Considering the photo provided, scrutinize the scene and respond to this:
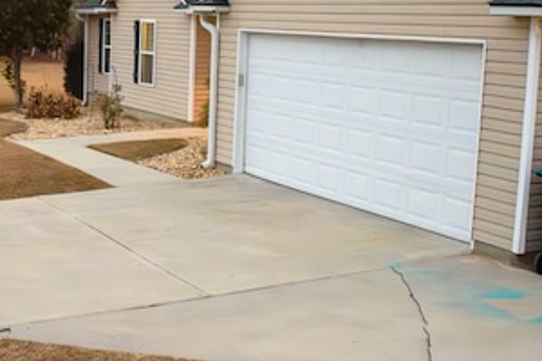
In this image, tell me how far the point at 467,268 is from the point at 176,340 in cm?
343

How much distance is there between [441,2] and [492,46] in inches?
33.8

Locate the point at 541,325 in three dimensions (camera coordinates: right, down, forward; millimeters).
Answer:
(2085, 1122, 6659)

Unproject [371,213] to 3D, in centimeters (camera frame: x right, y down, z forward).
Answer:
(121, 40, 1007)

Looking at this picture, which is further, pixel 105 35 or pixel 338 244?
pixel 105 35

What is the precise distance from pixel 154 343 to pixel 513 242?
4.06 metres

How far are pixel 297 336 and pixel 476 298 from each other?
191cm

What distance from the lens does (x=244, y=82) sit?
40.2 feet

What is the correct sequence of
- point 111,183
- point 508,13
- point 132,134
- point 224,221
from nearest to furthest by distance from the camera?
1. point 508,13
2. point 224,221
3. point 111,183
4. point 132,134

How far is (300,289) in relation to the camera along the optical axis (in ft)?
23.6

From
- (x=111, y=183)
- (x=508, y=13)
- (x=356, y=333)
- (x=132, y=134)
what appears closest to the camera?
(x=356, y=333)

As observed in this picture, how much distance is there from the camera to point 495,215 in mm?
8407

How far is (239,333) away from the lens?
20.0 ft

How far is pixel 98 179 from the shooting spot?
12.1 metres

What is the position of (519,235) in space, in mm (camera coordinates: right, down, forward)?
(2387, 520, 8187)

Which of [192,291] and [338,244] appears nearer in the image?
[192,291]

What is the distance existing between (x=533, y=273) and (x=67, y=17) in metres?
15.8

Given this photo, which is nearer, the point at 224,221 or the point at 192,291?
the point at 192,291

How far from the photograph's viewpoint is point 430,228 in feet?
30.5

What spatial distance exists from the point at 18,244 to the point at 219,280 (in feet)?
7.77

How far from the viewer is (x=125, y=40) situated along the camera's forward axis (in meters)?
20.7

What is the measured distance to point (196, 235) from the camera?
8902 mm

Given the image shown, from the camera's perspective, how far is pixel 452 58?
29.1 ft
